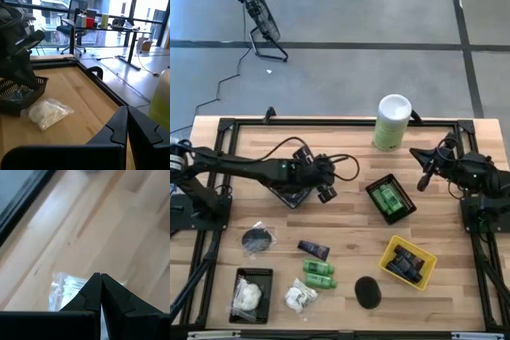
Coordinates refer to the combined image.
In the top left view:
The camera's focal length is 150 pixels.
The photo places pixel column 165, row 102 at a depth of 199 millimeters.
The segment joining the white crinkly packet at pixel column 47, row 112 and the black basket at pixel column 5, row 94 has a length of 159 millimeters.
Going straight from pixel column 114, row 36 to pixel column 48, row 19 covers 1681 millimeters.
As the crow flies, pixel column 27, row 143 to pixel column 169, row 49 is 5557 millimeters.
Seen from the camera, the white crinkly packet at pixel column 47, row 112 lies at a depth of 422 millimeters.
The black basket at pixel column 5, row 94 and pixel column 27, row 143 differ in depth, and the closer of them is pixel column 27, row 143.
